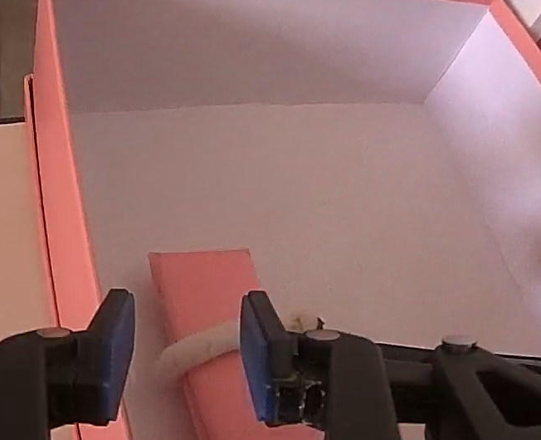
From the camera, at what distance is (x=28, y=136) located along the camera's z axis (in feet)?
1.18

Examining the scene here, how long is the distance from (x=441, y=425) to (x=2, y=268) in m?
0.29

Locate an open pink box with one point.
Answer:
[57,130]

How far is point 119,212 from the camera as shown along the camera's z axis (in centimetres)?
35.1

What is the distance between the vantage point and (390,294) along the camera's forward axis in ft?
1.26

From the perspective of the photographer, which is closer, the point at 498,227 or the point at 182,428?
the point at 182,428

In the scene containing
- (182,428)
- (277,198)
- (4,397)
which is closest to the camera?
(4,397)

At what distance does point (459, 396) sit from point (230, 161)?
0.32 metres

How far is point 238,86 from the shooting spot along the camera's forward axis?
401mm

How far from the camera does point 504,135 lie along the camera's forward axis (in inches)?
16.77

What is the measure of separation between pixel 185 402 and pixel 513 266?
9.98 inches

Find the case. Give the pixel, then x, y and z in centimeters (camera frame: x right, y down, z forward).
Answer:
(215, 296), at (-2.7, 3.9, 31.9)

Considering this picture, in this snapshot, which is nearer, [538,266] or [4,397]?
[4,397]

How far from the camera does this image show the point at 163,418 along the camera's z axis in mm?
297

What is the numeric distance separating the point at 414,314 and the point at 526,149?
13.9cm

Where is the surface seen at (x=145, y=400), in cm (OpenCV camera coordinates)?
(-5.9, 8.9, 29.8)

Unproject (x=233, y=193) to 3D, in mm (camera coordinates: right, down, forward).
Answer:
(-22, -16, 383)

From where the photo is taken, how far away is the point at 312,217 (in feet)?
1.29

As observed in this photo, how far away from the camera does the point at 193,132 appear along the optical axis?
394 millimetres
